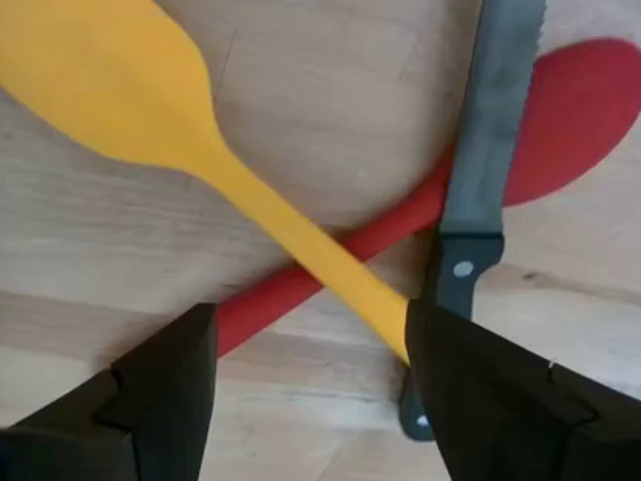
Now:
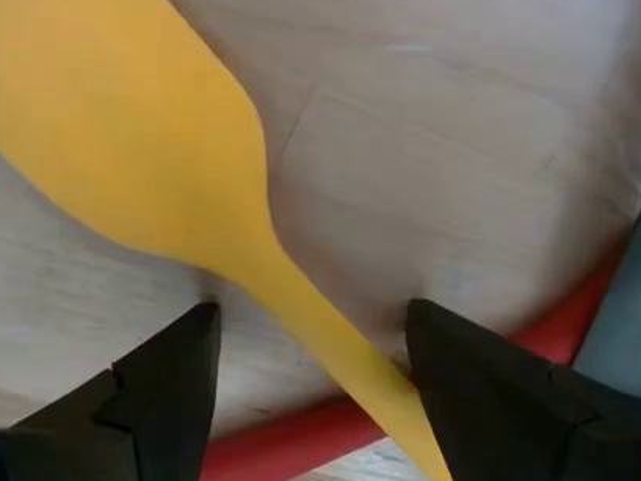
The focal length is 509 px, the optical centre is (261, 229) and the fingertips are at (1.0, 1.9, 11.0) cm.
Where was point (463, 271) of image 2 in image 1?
[359, 157]
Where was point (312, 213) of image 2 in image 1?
[246, 123]
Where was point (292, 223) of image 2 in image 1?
[233, 132]
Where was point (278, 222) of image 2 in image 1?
[224, 132]
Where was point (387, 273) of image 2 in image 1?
[307, 164]
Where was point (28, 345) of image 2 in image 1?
[45, 253]
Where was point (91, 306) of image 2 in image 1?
[92, 214]
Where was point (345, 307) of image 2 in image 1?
[282, 192]
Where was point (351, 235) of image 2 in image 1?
[278, 138]
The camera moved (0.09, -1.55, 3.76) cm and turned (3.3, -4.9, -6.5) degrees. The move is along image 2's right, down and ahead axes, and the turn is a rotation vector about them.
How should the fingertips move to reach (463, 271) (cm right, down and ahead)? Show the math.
Same point in image 1: (359, 157)
Lens distortion: small
With the camera's turn undone = (359, 157) rotated by (-3.3, 4.9, 6.5) degrees = (410, 200)
Disparity in y = 200 - 271 = -71 px
Pixels from centre = 200 - 229 = -29 px
Depth = (focal length × move down - pixels from centre × move ahead) / disparity = (509 × (-1.55) - (-29) × 3.76) / (-71) = (-788.95 - (-109.04)) / (-71) = -679.91 / (-71) = 9.6 cm
Right of the camera = (x - centre x) × depth / focal length = (463 - 261) × 9.6 / 509 = 3.8 cm
Down from the camera = (y - centre y) × depth / focal length = (271 - 229) × 9.6 / 509 = 0.8 cm
From the fingertips = (right, down, depth) - fingertips = (3.8, 0.8, 9.6) - (1.0, 1.9, 11.0) = (2.8, -1.1, -1.4) cm
Would closing now pinch that exact spot? maybe
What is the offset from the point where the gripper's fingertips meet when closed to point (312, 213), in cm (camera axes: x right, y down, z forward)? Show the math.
Same point in image 1: (246, 123)
Lens distortion: small
With the camera's turn undone = (246, 123) rotated by (-3.3, 4.9, 6.5) degrees = (300, 154)
Disparity in y = 154 - 213 = -59 px
Pixels from centre = 154 - 229 = -75 px
Depth = (focal length × move down - pixels from centre × move ahead) / disparity = (509 × (-1.55) - (-75) × 3.76) / (-59) = (-788.95 - (-282)) / (-59) = -506.95 / (-59) = 8.6 cm
Right of the camera = (x - centre x) × depth / focal length = (312 - 261) × 8.6 / 509 = 0.9 cm
Down from the camera = (y - centre y) × depth / focal length = (213 - 229) × 8.6 / 509 = -0.3 cm
From the fingertips = (right, down, depth) - fingertips = (0.9, -0.3, 8.6) - (1.0, 1.9, 11.0) = (-0.1, -2.2, -2.4) cm
Would closing now pinch that exact spot? no
